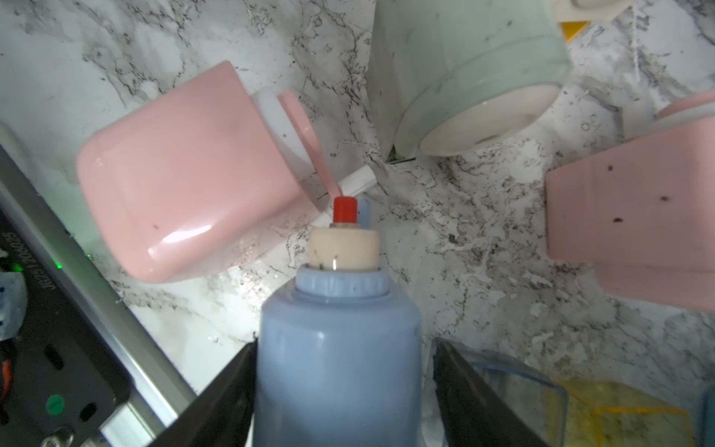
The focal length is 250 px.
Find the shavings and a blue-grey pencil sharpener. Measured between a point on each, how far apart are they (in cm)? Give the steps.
Shavings: pixel (452, 238), depth ~ 15.5 cm
Blue-grey pencil sharpener: pixel (341, 348), depth ~ 6.4 cm
Offset across the image ~ 6.9 cm
Depth offset = 15.5 - 6.4 = 9.1 cm
Total distance = sqrt(offset across the image**2 + depth offset**2) = sqrt(6.9**2 + 9.1**2) = 11.4 cm
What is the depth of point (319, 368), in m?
0.063
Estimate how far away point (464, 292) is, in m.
0.152
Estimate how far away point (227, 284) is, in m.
0.153
